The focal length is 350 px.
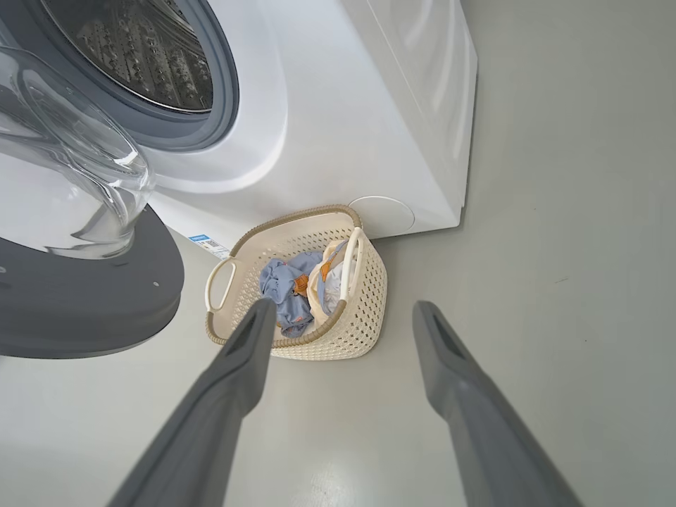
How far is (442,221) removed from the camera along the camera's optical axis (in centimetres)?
51.7

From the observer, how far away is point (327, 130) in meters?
0.416

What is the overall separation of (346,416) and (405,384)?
0.320 feet

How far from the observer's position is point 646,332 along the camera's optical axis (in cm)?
35.1

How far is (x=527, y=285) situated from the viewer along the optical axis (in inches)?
17.51

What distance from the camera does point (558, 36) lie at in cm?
65.2

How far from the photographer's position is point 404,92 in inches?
15.48

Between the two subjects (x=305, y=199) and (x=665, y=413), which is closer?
(x=665, y=413)

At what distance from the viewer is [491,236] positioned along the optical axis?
20.10 inches

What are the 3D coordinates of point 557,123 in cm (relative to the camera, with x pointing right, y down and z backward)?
(34.6, -20.5, -54.9)

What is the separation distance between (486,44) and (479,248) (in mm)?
534

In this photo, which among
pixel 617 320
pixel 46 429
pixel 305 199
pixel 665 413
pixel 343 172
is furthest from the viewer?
pixel 46 429

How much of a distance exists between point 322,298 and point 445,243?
0.215m

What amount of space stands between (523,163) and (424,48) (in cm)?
23.5

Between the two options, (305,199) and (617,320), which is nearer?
(617,320)

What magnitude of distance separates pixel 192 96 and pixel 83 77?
15.2cm

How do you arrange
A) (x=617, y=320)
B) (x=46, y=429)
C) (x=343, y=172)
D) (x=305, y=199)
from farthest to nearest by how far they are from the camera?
1. (x=46, y=429)
2. (x=305, y=199)
3. (x=343, y=172)
4. (x=617, y=320)

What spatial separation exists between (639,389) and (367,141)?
377mm

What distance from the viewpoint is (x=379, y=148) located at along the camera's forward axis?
421 mm

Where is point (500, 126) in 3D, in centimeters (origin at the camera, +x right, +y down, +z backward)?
(28.5, -22.2, -61.3)

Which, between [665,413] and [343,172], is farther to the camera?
[343,172]

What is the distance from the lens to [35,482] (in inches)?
32.68

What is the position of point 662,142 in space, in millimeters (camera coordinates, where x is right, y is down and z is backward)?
(418, -143, -441)
